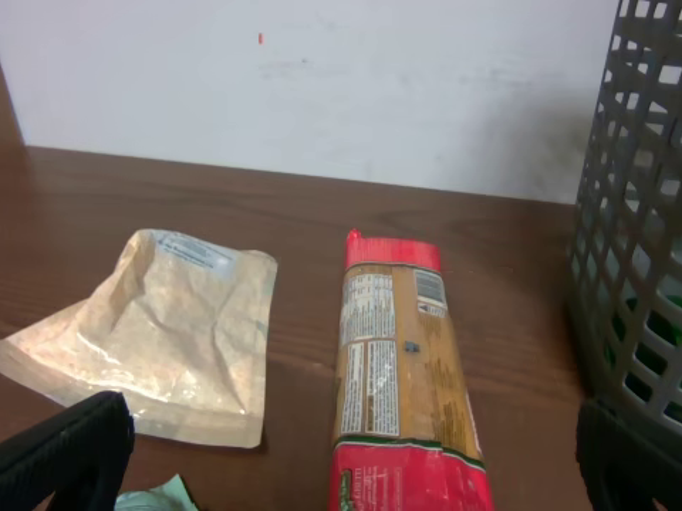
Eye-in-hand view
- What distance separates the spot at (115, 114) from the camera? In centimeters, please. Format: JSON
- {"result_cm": 63.7}
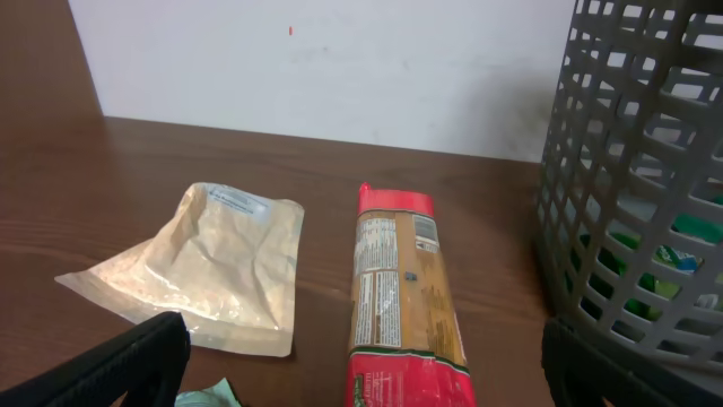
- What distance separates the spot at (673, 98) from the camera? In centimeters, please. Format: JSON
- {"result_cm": 18.1}
